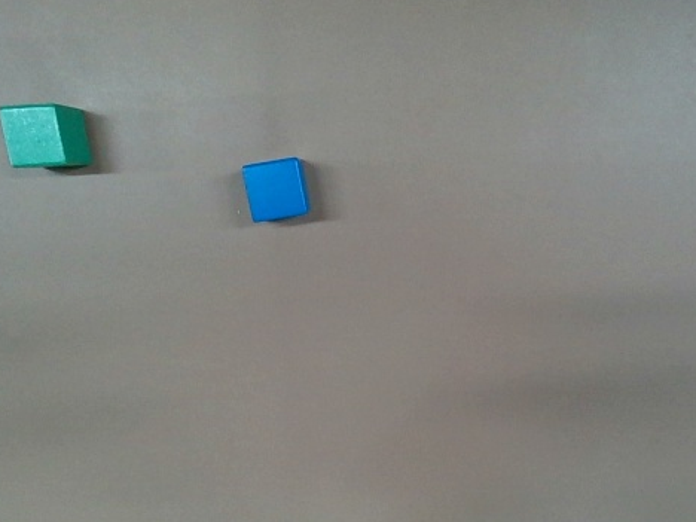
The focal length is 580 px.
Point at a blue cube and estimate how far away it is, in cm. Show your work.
Position in the image: (275, 186)
Endpoints: (248, 195), (305, 184)
Apparent span = √((305 − 248)² + (195 − 184)²) = 58 px
Physical span ≈ 5.2 cm
Distance = focal length × physical span / apparent span = 580 × 5.2 / 58 = 52.0 cm
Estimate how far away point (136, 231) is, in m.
0.562
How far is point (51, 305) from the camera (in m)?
0.582
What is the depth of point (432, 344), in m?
0.599
